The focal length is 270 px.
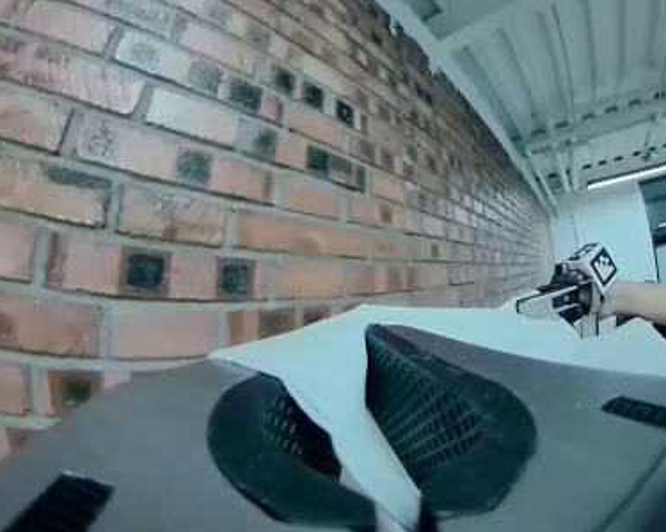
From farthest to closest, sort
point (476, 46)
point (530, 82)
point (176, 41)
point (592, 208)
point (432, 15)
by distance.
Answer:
point (592, 208) → point (530, 82) → point (476, 46) → point (432, 15) → point (176, 41)

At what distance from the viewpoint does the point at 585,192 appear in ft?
8.87

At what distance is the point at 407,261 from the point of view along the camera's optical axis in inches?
21.54

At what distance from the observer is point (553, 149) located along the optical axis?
1682mm

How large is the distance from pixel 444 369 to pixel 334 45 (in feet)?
1.93

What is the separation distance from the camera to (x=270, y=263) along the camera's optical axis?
0.34 m

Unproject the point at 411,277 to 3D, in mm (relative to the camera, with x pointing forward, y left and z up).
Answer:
(551, -160, -27)

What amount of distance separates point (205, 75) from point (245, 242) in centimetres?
22.2

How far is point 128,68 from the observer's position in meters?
0.21

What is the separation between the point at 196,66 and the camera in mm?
262

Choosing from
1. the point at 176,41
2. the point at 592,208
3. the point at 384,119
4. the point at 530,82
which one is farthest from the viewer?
the point at 592,208

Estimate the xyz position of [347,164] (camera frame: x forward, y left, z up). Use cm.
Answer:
(44.0, -2.3, 17.5)

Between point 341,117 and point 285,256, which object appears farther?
point 341,117

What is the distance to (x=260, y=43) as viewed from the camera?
0.32m

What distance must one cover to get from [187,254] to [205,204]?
0.193 feet

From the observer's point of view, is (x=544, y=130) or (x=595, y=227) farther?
(x=595, y=227)

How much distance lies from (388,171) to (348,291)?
0.27m

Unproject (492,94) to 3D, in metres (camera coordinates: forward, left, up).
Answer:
(1.493, -1.181, 1.209)

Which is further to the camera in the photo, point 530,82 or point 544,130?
point 544,130

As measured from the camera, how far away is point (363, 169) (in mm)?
467

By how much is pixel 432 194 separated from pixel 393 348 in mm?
636

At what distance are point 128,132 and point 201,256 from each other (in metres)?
0.15

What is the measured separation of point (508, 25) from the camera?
882 millimetres
